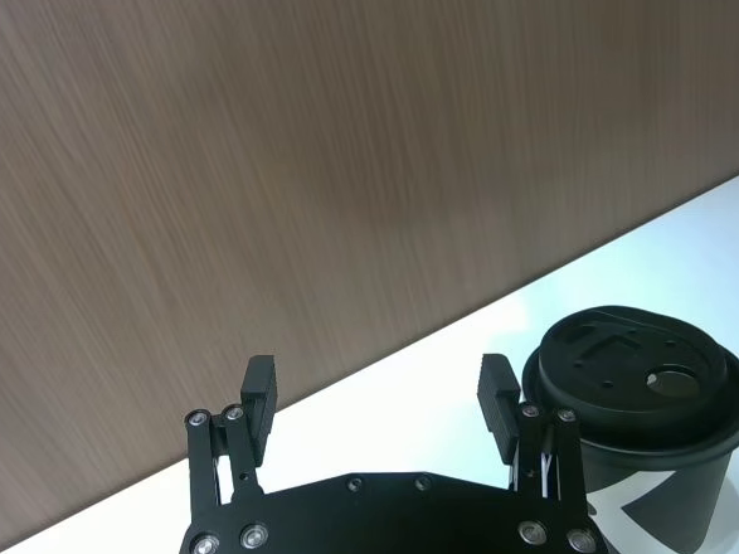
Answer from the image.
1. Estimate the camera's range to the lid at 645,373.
Roughly 21 cm from the viewpoint.
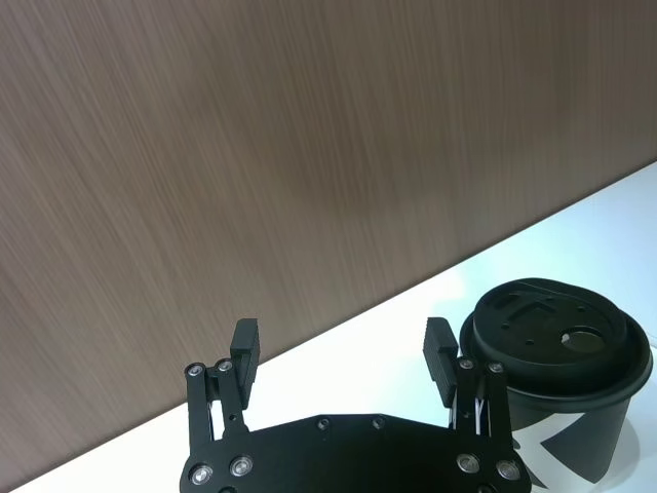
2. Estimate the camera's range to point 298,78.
Roughly 35 cm from the viewpoint.
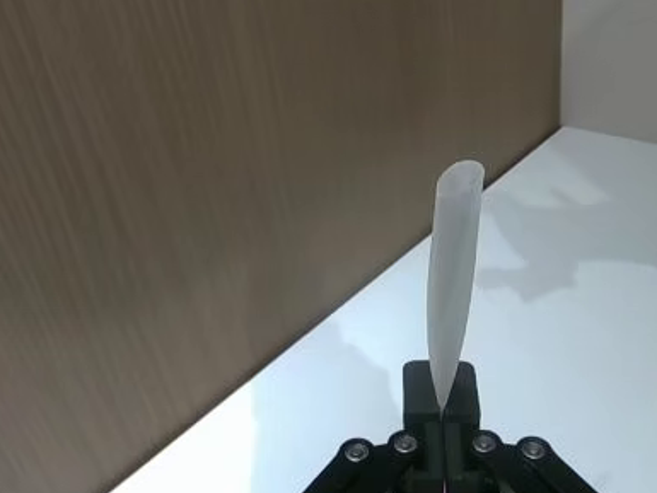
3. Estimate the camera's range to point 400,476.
Roughly 15 cm from the viewpoint.
